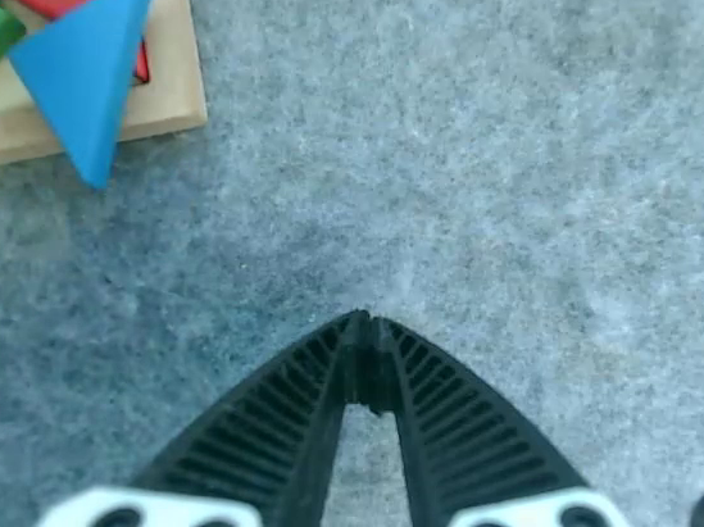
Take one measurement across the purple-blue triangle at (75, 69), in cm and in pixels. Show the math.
Real size ≈ 2.6 cm
Opposite edges: (9, 54), (130, 83)
Size in the image = √((130 - 9)² + (83 - 54)²) = 124 px
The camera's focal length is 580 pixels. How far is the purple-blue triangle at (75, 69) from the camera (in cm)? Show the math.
Depth = focal length · real size / size in the image = 580 · 2.6 / 124 = 12.2 cm
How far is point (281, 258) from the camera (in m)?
0.139
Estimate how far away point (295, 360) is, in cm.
10.7
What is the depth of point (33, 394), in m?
0.132
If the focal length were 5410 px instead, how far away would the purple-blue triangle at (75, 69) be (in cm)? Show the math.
Depth = focal length · real size / size in the image = 5410 · 2.6 / 124 = 113.4 cm
